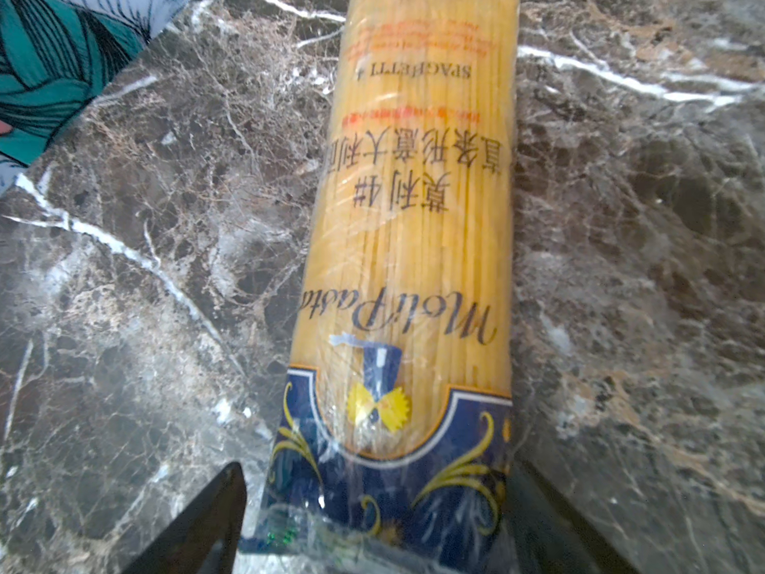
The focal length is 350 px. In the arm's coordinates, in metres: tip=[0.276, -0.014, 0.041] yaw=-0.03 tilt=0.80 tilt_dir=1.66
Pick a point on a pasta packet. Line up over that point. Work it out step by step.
Pasta packet: pixel (384, 492)
Going straight down, the gripper lands at: (374, 478)
Gap right in the picture ≈ 0.004 m
Gap up in the picture ≈ -0.001 m
Picture right, in the arm's axes = (cos(yaw), sin(yaw)) = (cos(-0.03), sin(-0.03)) = (1.000, -0.030)
Picture up, in the arm's axes = (-sin(yaw), cos(yaw)) = (0.030, 1.000)
Move = gap right × picture right + gap up × picture up = 0.004 × (1.000, -0.030) + (-0.001) × (0.030, 1.000) = (0.004, -0.001) m
Goal = tip + move = (0.276, -0.014) + (0.004, -0.001) = (0.280, -0.015) m
Distance to move = √(0.004² + (-0.001)²) = 0.004 m
Lined up already (within 0.02 m)? 0.004 < 0.02, so yes
